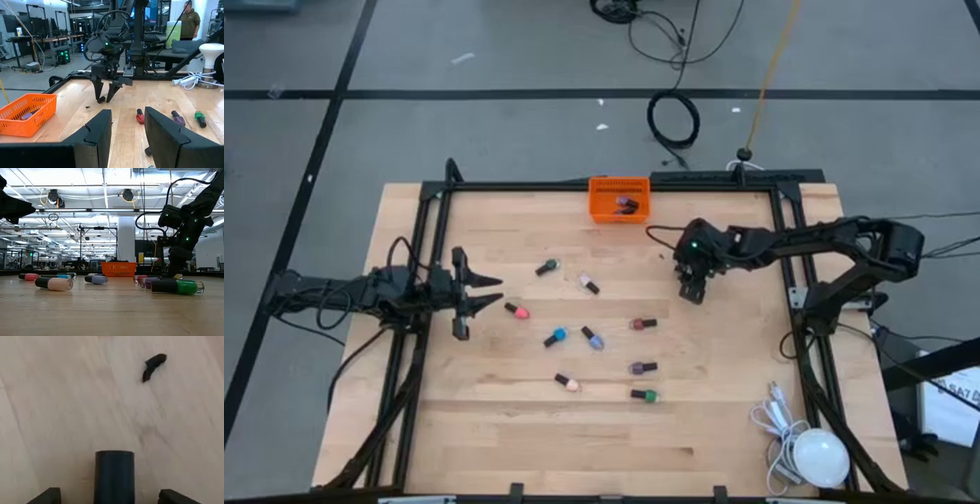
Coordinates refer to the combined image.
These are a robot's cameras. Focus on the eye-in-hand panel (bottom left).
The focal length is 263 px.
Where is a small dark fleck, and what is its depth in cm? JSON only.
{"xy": [153, 366], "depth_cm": 10.1}
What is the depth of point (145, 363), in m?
0.103
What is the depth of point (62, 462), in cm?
9.9
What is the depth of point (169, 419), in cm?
10.1
